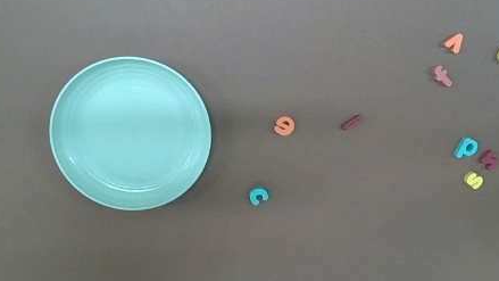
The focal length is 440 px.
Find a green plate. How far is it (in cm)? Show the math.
Location: (130, 133)
Edge pixels: (49, 133), (211, 133)
Apparent size = 211 − 49 = 162 px
Real size ≈ 20.0 cm
Distance = focal length × real size / apparent size = 440 × 20.0 / 162 = 54.3 cm
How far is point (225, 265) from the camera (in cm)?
63.3
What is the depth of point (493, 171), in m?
0.640
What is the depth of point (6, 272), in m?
0.603
